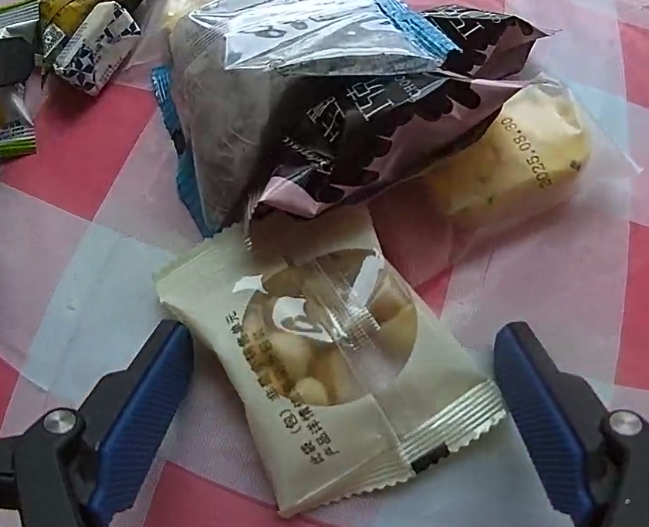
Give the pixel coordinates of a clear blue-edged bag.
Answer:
(292, 45)

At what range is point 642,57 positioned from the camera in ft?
0.520

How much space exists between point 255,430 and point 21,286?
95 millimetres

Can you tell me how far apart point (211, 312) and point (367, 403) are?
0.143 ft

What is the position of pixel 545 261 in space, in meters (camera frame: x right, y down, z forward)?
(0.066, 0.001, 0.131)

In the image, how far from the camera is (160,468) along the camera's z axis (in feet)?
0.377

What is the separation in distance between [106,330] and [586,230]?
149 mm

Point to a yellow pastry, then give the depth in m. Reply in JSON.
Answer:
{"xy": [515, 161], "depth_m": 0.123}

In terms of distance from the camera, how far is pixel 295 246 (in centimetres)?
12.1

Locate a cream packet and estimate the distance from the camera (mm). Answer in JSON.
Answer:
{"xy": [338, 362], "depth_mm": 108}

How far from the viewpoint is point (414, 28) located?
0.386 ft

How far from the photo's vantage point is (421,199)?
0.127m

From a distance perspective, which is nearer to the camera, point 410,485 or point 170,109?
point 410,485

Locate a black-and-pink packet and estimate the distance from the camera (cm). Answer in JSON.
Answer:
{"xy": [400, 107], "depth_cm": 10.8}

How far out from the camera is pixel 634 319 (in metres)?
0.122

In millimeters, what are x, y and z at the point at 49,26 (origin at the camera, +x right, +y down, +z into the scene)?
(-113, -90, 150)

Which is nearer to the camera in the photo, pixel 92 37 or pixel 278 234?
pixel 278 234

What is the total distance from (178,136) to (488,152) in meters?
0.100

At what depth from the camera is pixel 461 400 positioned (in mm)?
114

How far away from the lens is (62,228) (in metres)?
0.143

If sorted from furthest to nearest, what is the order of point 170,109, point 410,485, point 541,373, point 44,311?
point 170,109
point 44,311
point 410,485
point 541,373
